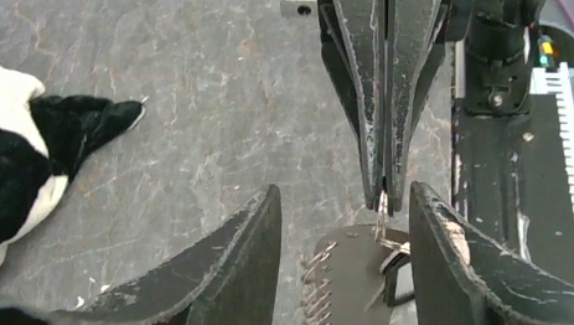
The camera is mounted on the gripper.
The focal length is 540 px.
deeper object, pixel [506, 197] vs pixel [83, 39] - pixel [83, 39]
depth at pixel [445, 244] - 10 centimeters
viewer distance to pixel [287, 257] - 53 centimeters
